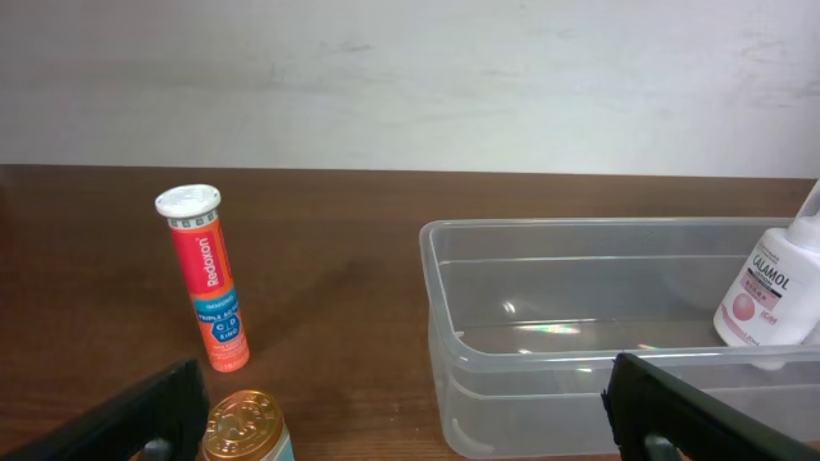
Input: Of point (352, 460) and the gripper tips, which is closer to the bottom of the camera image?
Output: Point (352, 460).
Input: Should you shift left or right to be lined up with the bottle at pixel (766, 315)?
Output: Right.
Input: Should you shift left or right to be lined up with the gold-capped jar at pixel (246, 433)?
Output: Left.
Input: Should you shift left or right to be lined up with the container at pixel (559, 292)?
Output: Right.
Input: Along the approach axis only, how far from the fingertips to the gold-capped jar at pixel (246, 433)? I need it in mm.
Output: 71 mm.
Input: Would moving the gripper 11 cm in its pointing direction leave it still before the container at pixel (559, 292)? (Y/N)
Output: Y.
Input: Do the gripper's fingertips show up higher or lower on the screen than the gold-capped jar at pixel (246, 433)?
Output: Higher.
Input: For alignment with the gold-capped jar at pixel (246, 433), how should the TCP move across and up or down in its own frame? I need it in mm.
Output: Left 82 mm, then down 110 mm.
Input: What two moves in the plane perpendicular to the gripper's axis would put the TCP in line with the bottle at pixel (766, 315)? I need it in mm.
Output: Right 254 mm, then down 111 mm.
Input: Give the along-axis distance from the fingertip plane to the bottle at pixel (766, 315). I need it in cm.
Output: 16.8 cm.
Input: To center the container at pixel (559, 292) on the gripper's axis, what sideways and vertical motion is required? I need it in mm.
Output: Right 121 mm, then down 122 mm.
